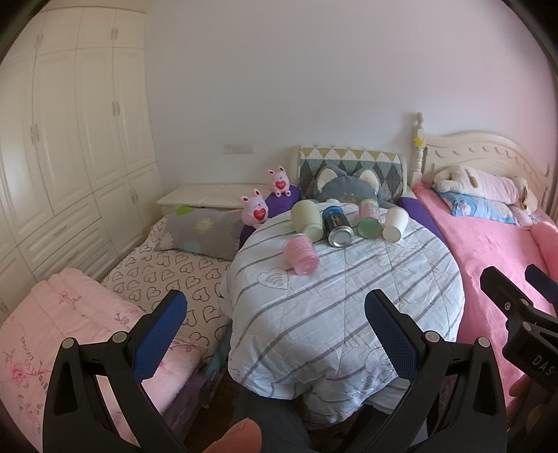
A gripper closing on the pink cup located at x=299, y=250 needs an opening of about six centimetres.
Physically, the pink cup located at x=299, y=250 is about nine centimetres in length.
Looking at the pink cup located at x=299, y=250 and the white paper cup located at x=396, y=216, the one further back is the white paper cup.
